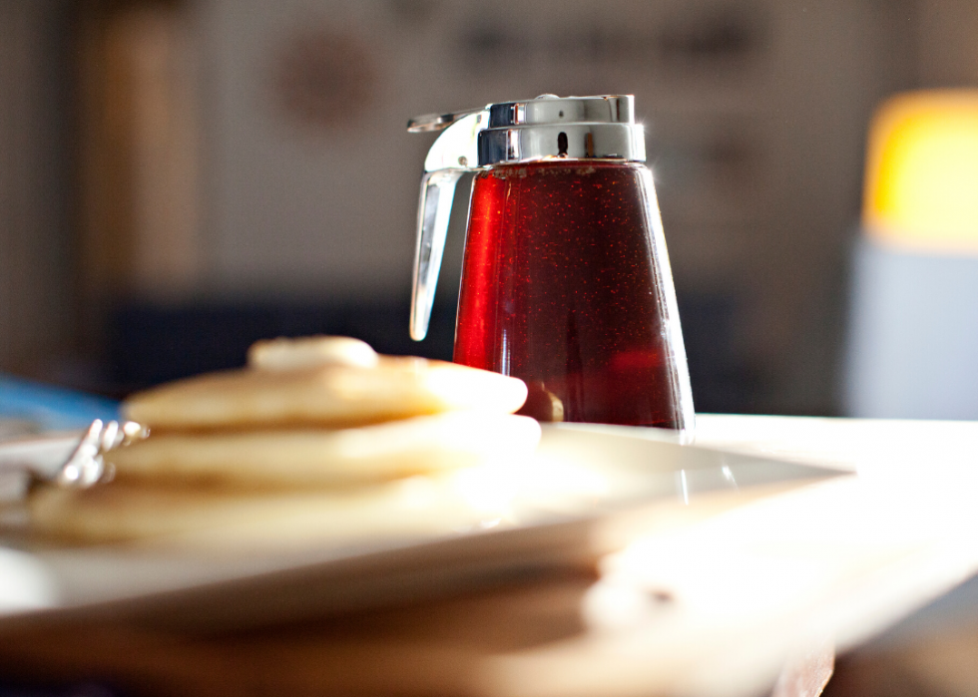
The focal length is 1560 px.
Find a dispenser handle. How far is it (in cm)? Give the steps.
Pixel: (440, 200)
Opposite edges: (412, 338), (456, 115)
Apparent size = √((456 - 412)² + (338 - 115)²) = 227 px
True size ≈ 9.6 cm
Distance from the camera = focal length × true size / apparent size = 1560 × 9.6 / 227 = 66.0 cm
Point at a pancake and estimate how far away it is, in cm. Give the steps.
Pixel: (326, 451)
Opposite edges: (114, 466), (539, 439)
Apparent size = √((539 - 114)² + (466 - 439)²) = 426 px
True size ≈ 10.9 cm
Distance from the camera = focal length × true size / apparent size = 1560 × 10.9 / 426 = 39.9 cm
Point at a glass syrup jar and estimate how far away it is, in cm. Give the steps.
Pixel: (558, 259)
Opposite edges: (492, 104), (630, 424)
Apparent size = √((630 - 492)² + (424 - 104)²) = 348 px
True size ≈ 13.4 cm
Distance from the camera = focal length × true size / apparent size = 1560 × 13.4 / 348 = 60.1 cm
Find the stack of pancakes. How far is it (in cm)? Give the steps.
Pixel: (301, 453)
Opposite edges: (34, 493), (533, 421)
Apparent size = √((533 - 34)² + (493 - 421)²) = 504 px
True size ≈ 13.0 cm
Distance from the camera = focal length × true size / apparent size = 1560 × 13.0 / 504 = 40.2 cm
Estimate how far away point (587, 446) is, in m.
0.480
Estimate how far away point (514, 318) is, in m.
0.599
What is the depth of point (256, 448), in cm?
39.3
